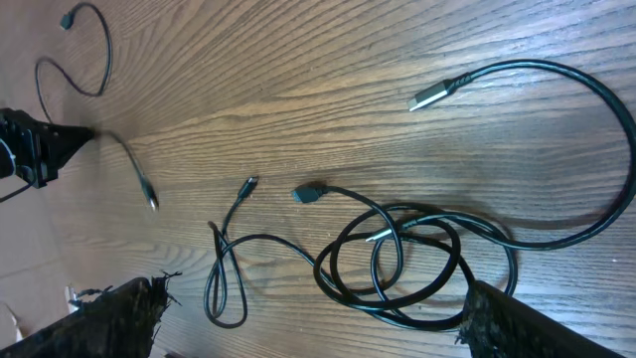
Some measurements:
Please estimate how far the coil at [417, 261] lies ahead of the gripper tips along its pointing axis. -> about 13.3 centimeters
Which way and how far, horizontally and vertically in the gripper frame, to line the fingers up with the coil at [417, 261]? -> 8.0 centimeters right and 9.5 centimeters down
